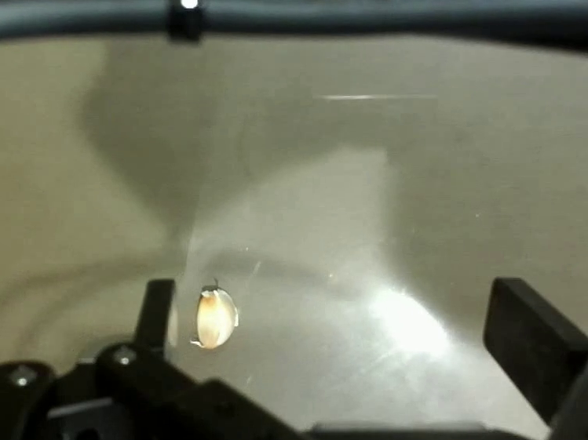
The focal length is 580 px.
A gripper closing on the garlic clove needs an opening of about 2.2cm.
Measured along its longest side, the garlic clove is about 3.2cm.
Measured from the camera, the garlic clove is 29.1cm away.
